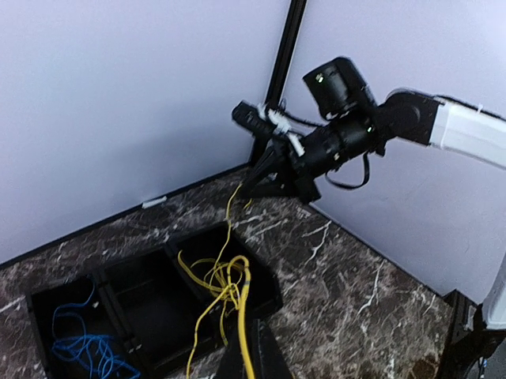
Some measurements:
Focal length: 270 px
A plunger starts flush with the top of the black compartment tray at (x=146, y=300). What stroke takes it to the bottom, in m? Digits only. 0.078
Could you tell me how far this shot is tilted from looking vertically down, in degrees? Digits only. 56
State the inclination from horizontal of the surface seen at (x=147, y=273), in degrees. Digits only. 88
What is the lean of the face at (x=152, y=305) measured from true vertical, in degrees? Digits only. 90
